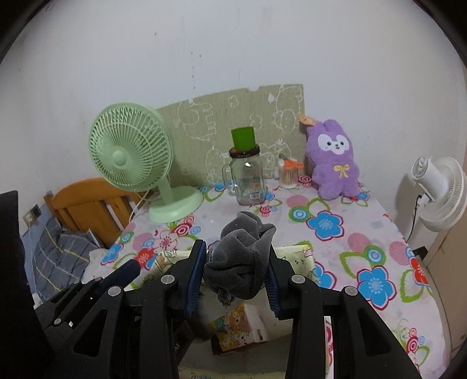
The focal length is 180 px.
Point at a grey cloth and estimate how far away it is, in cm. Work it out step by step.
Position in the image: (235, 269)
Edge pixels: (218, 243), (267, 267)
Size in the image = sqrt((267 - 218)^2 + (267 - 243)^2) = 55 px
Actual size ≈ 3.0 cm
Distance from the camera = focal length * actual size / size in the image = 180 * 3.0 / 55 = 9.8 cm
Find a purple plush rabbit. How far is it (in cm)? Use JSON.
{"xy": [336, 173], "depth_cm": 37.9}
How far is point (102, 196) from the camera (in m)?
0.635
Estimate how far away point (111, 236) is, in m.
0.780
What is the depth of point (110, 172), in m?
0.341
